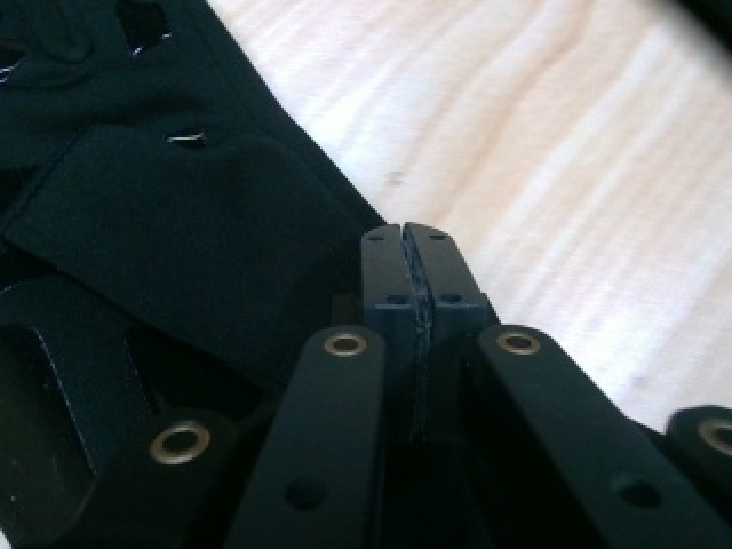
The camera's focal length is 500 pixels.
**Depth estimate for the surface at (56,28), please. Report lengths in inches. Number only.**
4.6

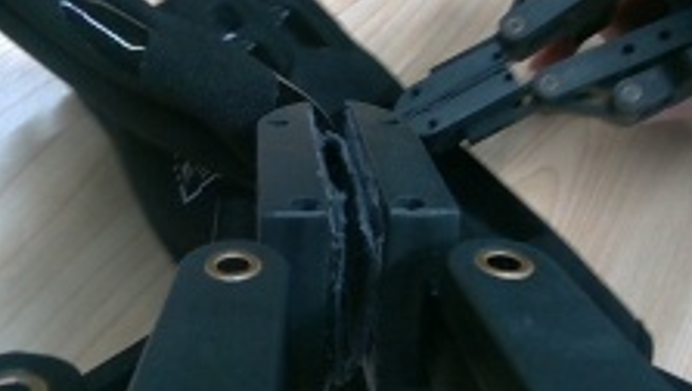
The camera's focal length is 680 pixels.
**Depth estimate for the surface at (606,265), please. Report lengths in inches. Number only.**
10.1

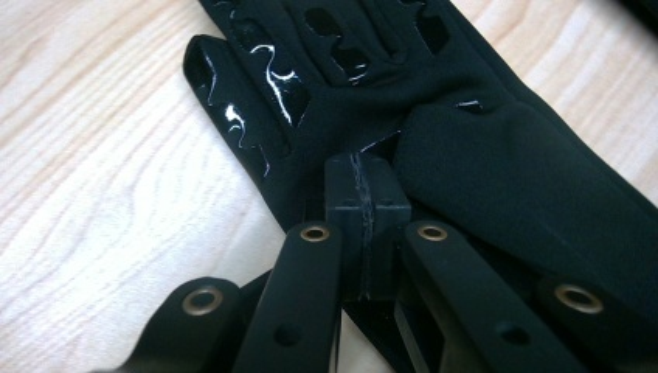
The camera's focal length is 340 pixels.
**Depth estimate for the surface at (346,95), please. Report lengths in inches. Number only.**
4.4

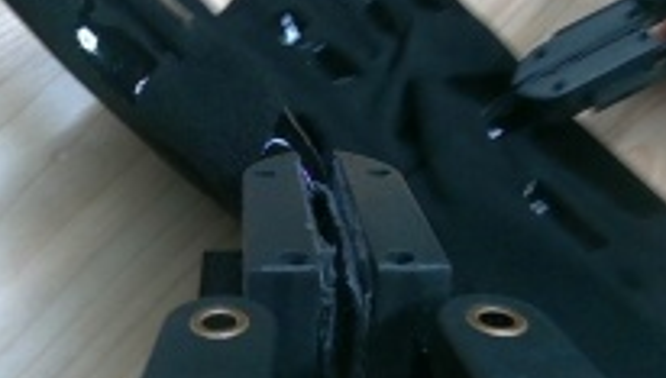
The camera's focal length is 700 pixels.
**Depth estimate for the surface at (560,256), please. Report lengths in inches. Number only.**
8.2

